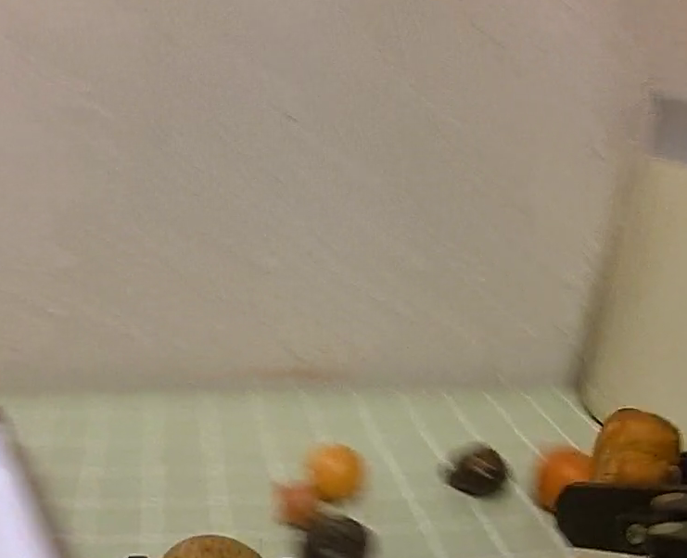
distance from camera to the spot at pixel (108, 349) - 19.7 inches
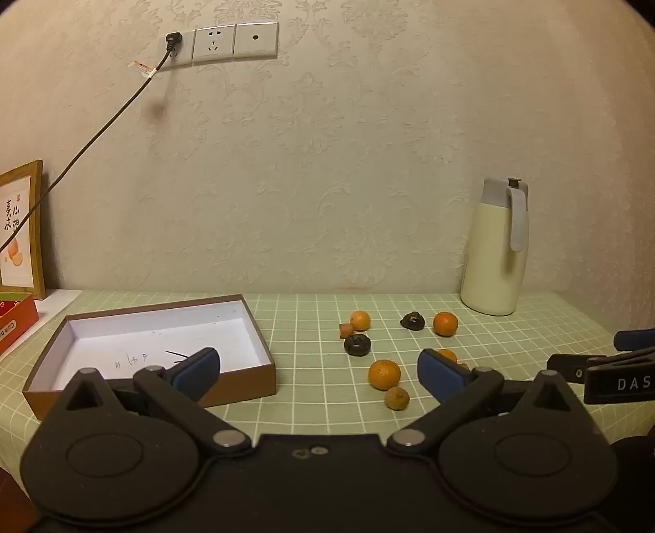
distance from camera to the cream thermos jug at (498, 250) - 19.8 inches
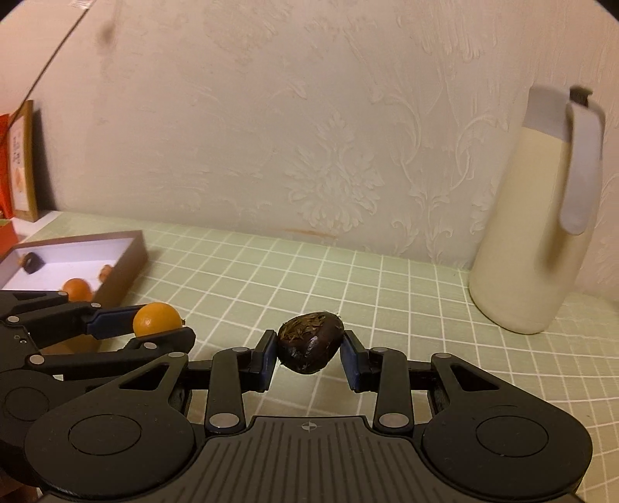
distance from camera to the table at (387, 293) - 12.9 inches
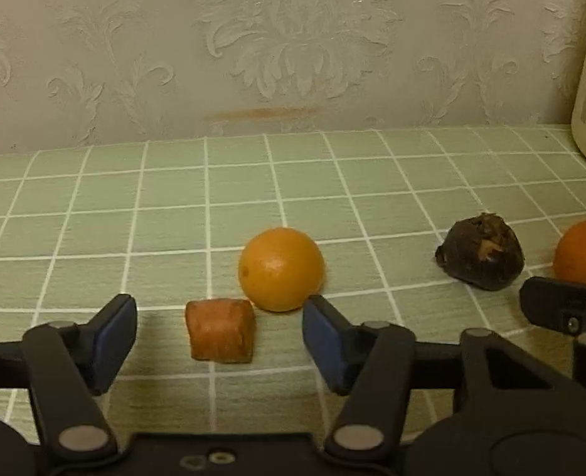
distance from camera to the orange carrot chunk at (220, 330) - 6.1 inches
